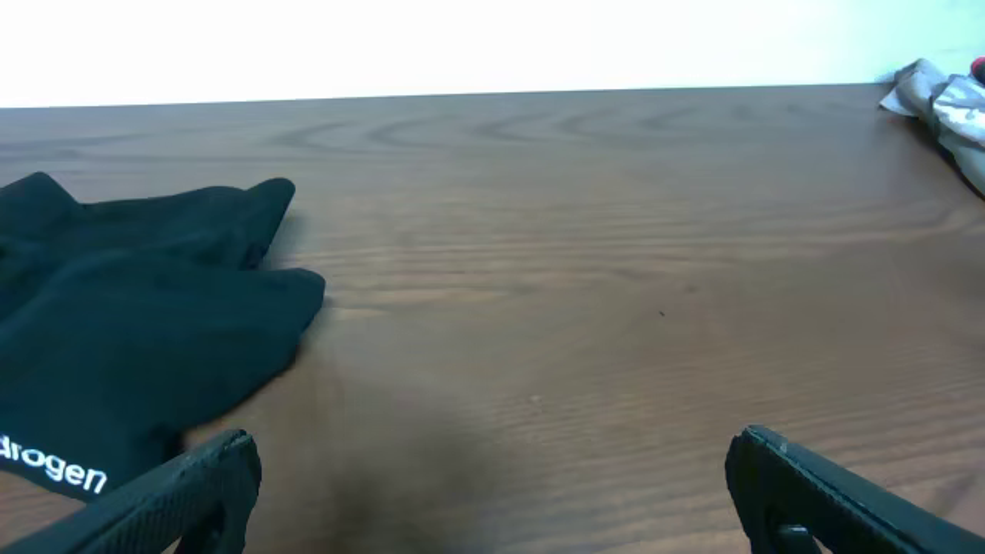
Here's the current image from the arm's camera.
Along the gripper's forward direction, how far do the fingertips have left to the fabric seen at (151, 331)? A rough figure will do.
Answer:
About 12 cm.
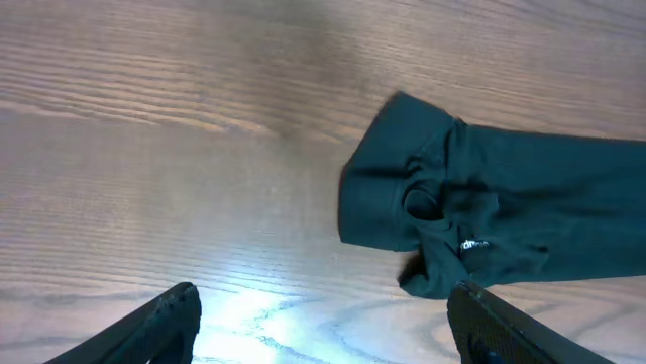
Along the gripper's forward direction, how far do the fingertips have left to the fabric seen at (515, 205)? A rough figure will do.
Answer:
About 29 cm.
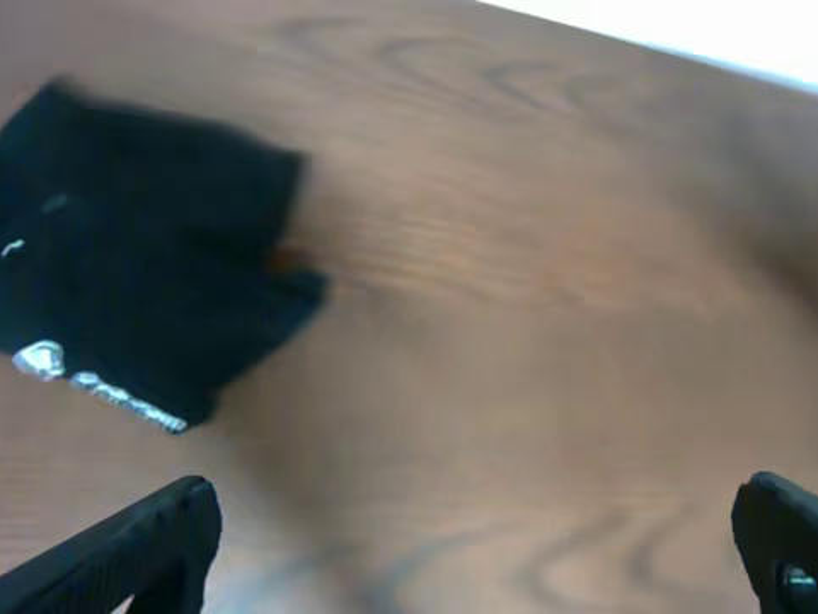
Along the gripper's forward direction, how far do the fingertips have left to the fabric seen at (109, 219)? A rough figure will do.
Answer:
About 25 cm.
